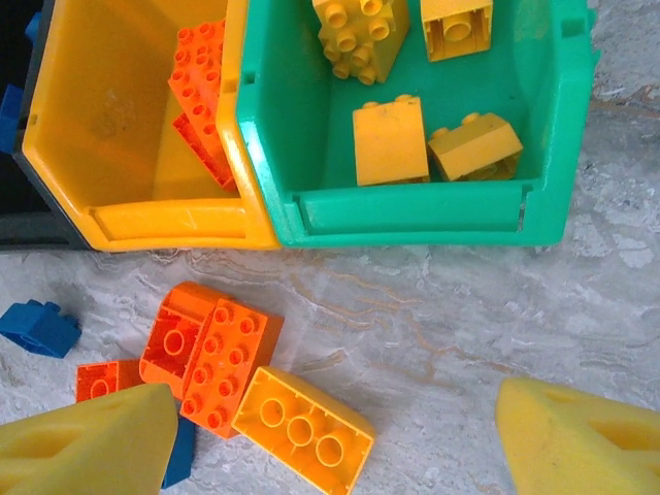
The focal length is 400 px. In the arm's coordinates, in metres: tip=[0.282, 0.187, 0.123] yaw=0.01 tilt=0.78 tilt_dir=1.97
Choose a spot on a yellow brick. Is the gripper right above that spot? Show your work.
Yellow brick: pixel (457, 26)
Spot straight below the gripper: (415, 376)
Gap right in the image ≈ 0.038 m
Gap up in the image ≈ 0.165 m
Image right, in the arm's axes = (cos(yaw), sin(yaw)) = (cos(0.01), sin(0.01)) = (1.000, 0.010)
Image up, in the arm's axes = (-sin(yaw), cos(yaw)) = (-0.010, 1.000)
Move = gap right · image right + gap up · image up = 0.038 · (1.000, 0.010) + 0.165 · (-0.010, 1.000) = (0.036, 0.165) m
Target = tip + move = (0.282, 0.187) + (0.036, 0.165) = (0.318, 0.352) m
Distance to move = √(0.036² + 0.165²) = 0.169 m
Lined up (within 0.02 m)? 0.169 ≥ 0.02, so no
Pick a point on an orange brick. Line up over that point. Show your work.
Orange brick: pixel (241, 335)
Spot straight below the gripper: (415, 376)
Gap right in the image ≈ -0.082 m
Gap up in the image ≈ 0.022 m
Image right, in the arm's axes = (cos(yaw), sin(yaw)) = (cos(0.01), sin(0.01)) = (1.000, 0.010)
Image up, in the arm's axes = (-sin(yaw), cos(yaw)) = (-0.010, 1.000)
Move = gap right · image right + gap up · image up = -0.082 · (1.000, 0.010) + 0.022 · (-0.010, 1.000) = (-0.082, 0.021) m
Target = tip + move = (0.282, 0.187) + (-0.082, 0.021) = (0.200, 0.208) m
Distance to move = √((-0.082)² + 0.021²) = 0.085 m
Lined up before the move (within 0.02 m)? 0.085 ≥ 0.02, so no
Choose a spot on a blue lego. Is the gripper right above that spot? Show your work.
Blue lego: pixel (33, 325)
Spot straight below the gripper: (415, 376)
Gap right in the image ≈ -0.216 m
Gap up in the image ≈ 0.031 m
Image right, in the arm's axes = (cos(yaw), sin(yaw)) = (cos(0.01), sin(0.01)) = (1.000, 0.010)
Image up, in the arm's axes = (-sin(yaw), cos(yaw)) = (-0.010, 1.000)
Move = gap right · image right + gap up · image up = -0.216 · (1.000, 0.010) + 0.031 · (-0.010, 1.000) = (-0.216, 0.029) m
Target = tip + move = (0.282, 0.187) + (-0.216, 0.029) = (0.066, 0.216) m
Distance to move = √((-0.216)² + 0.029²) = 0.218 m
Lined up (within 0.02 m)? 0.218 ≥ 0.02, so no
